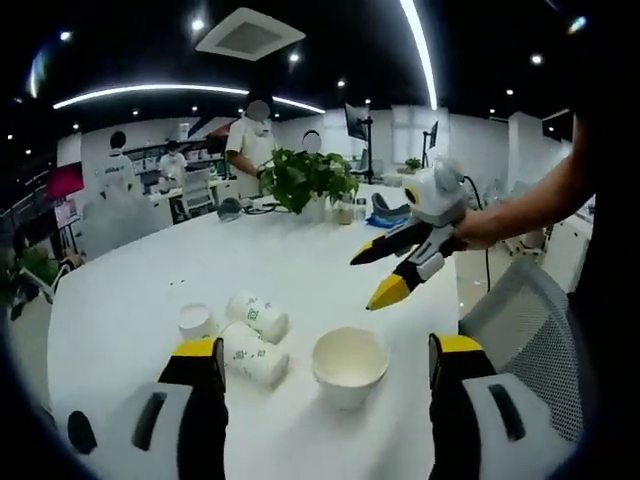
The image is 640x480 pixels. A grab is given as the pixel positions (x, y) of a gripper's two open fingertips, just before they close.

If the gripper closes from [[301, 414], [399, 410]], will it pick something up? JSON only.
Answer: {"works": false, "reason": "slips"}

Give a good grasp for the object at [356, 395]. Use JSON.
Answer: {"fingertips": [[306, 366], [391, 374]]}

